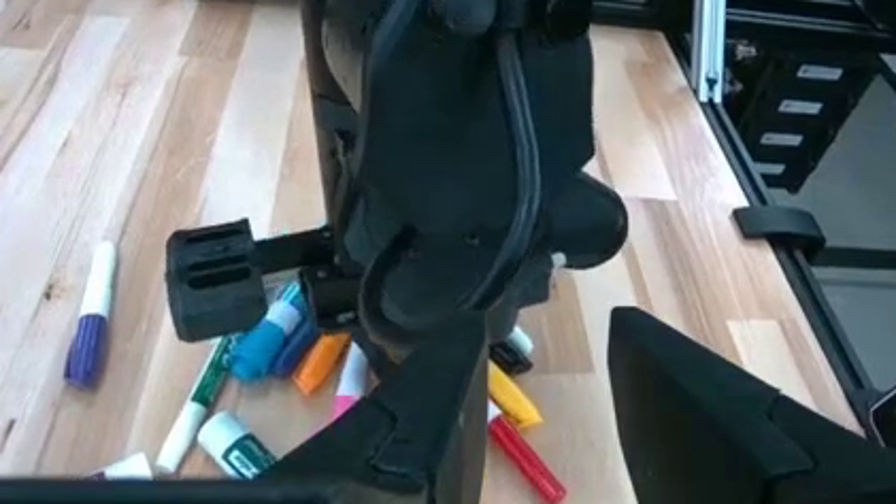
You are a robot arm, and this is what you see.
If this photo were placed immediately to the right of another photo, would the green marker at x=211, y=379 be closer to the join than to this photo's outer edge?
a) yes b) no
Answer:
a)
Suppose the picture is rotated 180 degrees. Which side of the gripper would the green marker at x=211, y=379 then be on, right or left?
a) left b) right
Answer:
b)
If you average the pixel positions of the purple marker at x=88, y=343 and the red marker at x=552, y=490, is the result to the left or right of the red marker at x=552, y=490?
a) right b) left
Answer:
b)
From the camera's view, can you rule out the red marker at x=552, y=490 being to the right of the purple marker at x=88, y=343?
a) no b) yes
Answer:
a)
